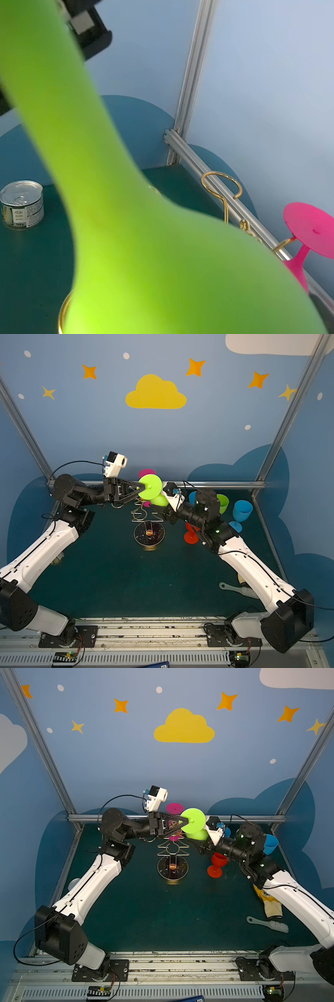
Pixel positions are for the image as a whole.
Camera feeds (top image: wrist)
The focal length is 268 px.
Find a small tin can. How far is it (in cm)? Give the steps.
Position in the image: (21, 204)
Opposite edges: (20, 181), (22, 229)
Span in the image = √((22 - 20)² + (229 - 181)²) = 48 px
Physical span ≈ 9.5 cm
Depth = focal length × physical span / span in the image = 268 × 9.5 / 48 = 53.0 cm
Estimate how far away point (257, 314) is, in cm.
6.1
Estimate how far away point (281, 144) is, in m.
0.588
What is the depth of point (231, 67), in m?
0.686
